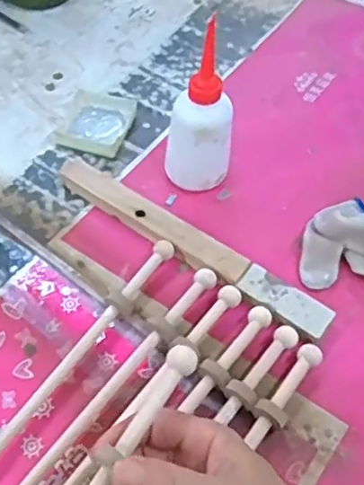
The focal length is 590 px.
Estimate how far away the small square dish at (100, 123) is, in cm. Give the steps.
Opposite edges: (55, 143), (136, 101)
Physical span: about 10.1 cm
Span in pixels = sqrt((136 - 55)^2 + (143 - 101)^2) = 91 px
Distance = focal length * physical span / span in pixels = 590 * 10.1 / 91 = 65.5 cm
